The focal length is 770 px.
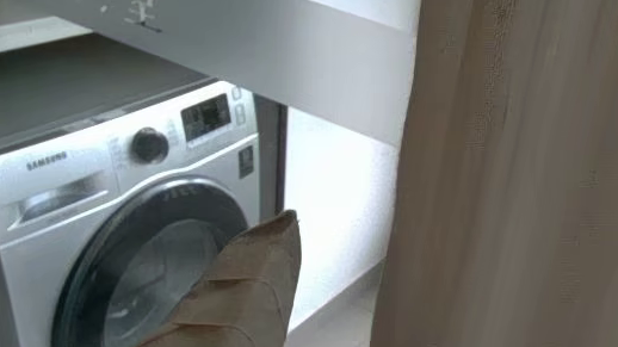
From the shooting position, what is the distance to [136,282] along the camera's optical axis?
1.46 metres

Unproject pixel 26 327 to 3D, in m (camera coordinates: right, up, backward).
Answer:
(-0.430, -0.248, -1.318)

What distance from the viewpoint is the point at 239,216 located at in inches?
63.79

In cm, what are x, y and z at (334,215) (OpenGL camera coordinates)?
(7.1, -11.2, -202.2)

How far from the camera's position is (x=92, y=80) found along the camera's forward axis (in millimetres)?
1441

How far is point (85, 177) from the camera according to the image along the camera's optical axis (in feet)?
4.38

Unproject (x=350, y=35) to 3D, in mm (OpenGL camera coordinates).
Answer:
(27, 82, -488)

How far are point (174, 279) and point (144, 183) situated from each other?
219 millimetres

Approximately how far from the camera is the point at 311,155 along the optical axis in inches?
72.98

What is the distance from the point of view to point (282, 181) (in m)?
1.76

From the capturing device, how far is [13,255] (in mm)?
1272

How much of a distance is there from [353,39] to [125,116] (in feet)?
3.08

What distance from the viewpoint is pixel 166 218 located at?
146.9cm

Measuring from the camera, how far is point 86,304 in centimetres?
138.0
